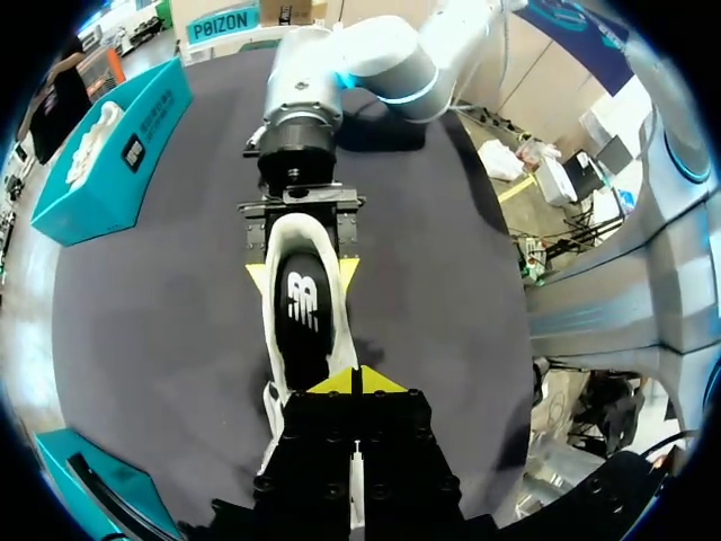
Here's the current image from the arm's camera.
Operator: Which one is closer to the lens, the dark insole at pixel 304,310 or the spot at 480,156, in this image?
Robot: The dark insole at pixel 304,310.
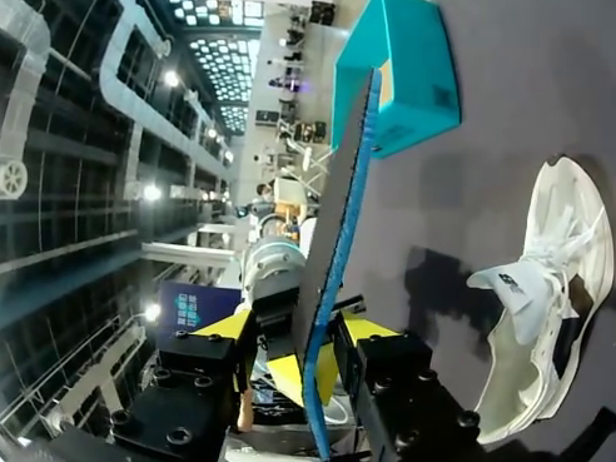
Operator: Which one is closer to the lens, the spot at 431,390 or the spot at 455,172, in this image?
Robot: The spot at 431,390.
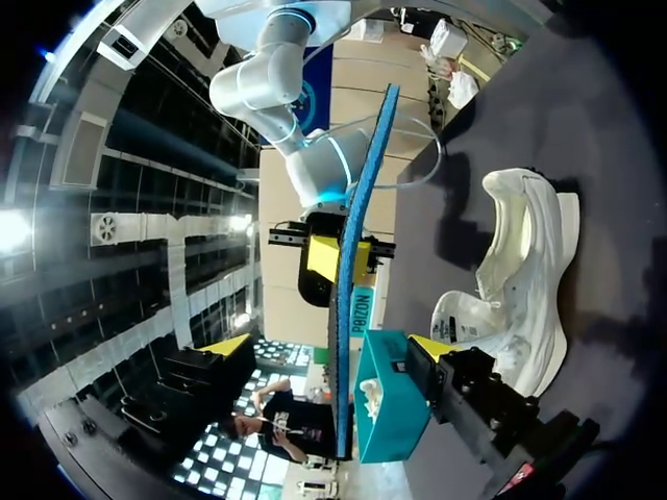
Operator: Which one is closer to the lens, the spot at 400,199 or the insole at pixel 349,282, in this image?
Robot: The insole at pixel 349,282.
